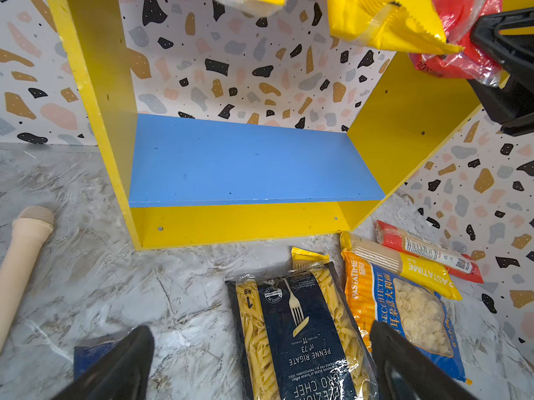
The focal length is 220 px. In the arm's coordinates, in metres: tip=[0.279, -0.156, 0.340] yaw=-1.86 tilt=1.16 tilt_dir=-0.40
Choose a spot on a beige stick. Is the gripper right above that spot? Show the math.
Beige stick: pixel (5, 287)
Where the gripper would land: (203, 388)
Offset right in the picture ≈ -0.296 m
Offset up in the picture ≈ 0.105 m
Picture right, in the arm's axes = (cos(yaw), sin(yaw)) = (cos(-1.86), sin(-1.86)) = (-0.285, -0.958)
Picture up, in the arm's axes = (-sin(yaw), cos(yaw)) = (0.958, -0.285)
Move = offset right × picture right + offset up × picture up = -0.296 × (-0.285, -0.958) + 0.105 × (0.958, -0.285) = (0.185, 0.254) m
Goal = tip + move = (0.279, -0.156) + (0.185, 0.254) = (0.464, 0.098) m
Length of the move = √(0.185² + 0.254²) = 0.314 m
Lined up (within 0.02 m)? 0.314 ≥ 0.02, so no
